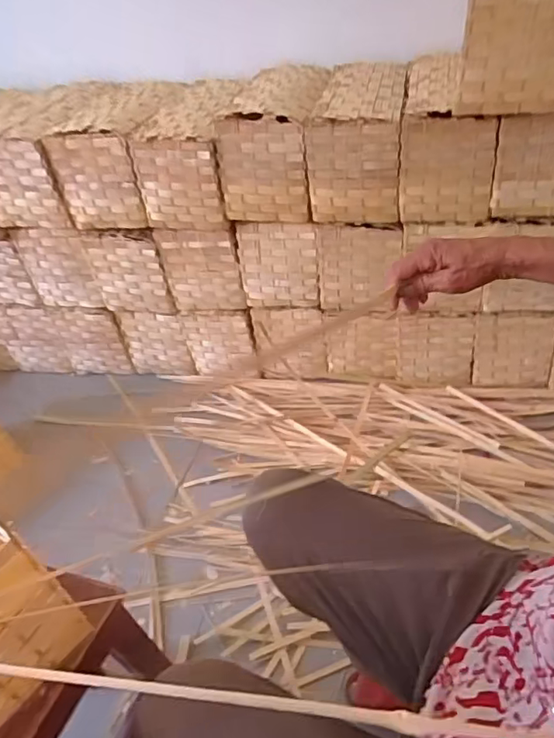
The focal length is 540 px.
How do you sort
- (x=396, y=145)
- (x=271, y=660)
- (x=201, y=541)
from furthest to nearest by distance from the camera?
(x=201, y=541) > (x=396, y=145) > (x=271, y=660)

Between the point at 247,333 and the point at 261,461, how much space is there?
333 mm

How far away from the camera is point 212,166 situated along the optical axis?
1.123m

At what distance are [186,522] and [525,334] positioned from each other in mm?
846

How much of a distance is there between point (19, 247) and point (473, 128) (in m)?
1.080

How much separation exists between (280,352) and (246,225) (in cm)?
33.8

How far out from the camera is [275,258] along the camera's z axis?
123.7 centimetres

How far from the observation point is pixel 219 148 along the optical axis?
1104 mm

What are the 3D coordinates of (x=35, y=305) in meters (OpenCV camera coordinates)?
(-0.626, -0.166, 1.499)

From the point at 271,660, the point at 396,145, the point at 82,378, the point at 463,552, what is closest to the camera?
the point at 463,552

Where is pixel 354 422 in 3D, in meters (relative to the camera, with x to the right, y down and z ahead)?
(0.187, 0.129, 1.260)

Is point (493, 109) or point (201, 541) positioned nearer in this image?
point (493, 109)

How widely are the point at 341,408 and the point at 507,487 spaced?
42.7cm

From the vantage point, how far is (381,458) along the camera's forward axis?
1159mm

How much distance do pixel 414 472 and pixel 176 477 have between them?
0.537 meters

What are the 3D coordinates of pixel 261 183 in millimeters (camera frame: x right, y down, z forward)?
(-26, -380, 1125)

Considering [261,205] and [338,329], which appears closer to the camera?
[261,205]

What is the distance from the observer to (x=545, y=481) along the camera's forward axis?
106.1cm

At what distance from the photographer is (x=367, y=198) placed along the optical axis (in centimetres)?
107.9

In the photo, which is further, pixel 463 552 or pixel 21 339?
pixel 21 339

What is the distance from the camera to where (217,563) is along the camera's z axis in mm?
1062

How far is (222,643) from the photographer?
37.00 inches

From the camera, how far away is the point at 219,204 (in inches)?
46.20
